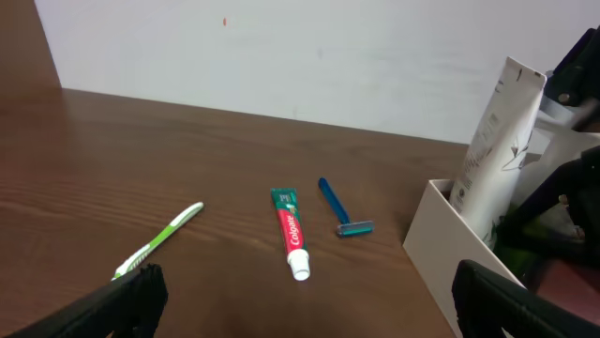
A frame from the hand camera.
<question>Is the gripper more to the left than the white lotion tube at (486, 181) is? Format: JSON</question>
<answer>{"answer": true}</answer>
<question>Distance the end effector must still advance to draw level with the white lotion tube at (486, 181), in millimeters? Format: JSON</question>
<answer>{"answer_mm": 141}</answer>
